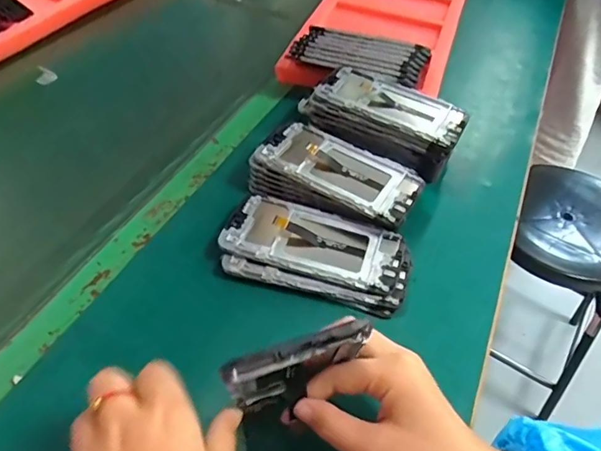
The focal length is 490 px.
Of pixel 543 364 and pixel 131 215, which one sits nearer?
pixel 131 215

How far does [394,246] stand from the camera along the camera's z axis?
0.445m

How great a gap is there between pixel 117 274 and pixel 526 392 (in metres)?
1.072

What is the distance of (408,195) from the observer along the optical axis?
460mm

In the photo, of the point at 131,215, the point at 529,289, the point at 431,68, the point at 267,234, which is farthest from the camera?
the point at 529,289

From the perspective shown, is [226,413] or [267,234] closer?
[226,413]

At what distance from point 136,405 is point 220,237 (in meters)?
0.208

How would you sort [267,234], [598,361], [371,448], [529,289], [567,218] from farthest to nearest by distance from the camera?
1. [598,361]
2. [529,289]
3. [567,218]
4. [267,234]
5. [371,448]

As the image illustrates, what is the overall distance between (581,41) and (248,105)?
83.9cm

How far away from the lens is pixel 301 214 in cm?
46.8

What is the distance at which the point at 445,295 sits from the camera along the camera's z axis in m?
0.821

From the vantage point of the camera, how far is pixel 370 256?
1.429 ft

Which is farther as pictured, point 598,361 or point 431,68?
point 598,361

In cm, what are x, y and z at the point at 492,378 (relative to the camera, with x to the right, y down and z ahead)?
(46.9, 37.3, 117.7)

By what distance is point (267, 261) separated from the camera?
426 mm

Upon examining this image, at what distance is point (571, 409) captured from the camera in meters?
1.514

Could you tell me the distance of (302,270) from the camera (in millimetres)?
421

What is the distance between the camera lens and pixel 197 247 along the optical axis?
45.5cm

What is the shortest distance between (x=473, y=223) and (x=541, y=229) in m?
0.301

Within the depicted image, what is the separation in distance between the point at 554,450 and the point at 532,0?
826 millimetres

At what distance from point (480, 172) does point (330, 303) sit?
32.2 centimetres

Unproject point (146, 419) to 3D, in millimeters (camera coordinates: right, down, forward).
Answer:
(-73, 92, 236)

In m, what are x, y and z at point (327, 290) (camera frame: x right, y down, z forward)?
(0.023, 0.055, 0.414)
